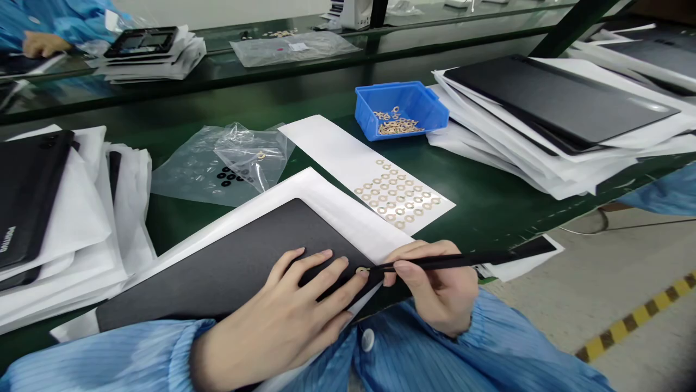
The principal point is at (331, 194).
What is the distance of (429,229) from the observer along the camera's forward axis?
220 millimetres

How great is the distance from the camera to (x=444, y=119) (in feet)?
0.87

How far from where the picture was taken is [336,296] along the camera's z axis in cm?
13.8

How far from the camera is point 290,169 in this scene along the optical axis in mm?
278

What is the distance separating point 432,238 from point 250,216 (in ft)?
0.75

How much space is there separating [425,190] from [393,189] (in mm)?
47

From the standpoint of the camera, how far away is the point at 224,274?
0.572ft

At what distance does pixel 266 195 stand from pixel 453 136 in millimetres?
320

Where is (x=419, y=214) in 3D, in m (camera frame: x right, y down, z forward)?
(0.120, 0.036, 0.230)

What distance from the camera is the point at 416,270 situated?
0.432 ft

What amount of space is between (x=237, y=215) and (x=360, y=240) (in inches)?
6.04

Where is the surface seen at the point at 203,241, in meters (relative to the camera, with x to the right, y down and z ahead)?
(-0.145, 0.071, 0.191)

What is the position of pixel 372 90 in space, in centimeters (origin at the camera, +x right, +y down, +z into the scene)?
(7.3, -24.8, 30.2)

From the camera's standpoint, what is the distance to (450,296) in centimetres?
12.9

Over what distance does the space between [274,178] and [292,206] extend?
0.261 feet

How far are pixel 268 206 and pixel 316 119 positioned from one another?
0.26m

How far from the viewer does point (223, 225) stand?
0.20 metres

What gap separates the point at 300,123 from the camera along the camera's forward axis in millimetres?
332
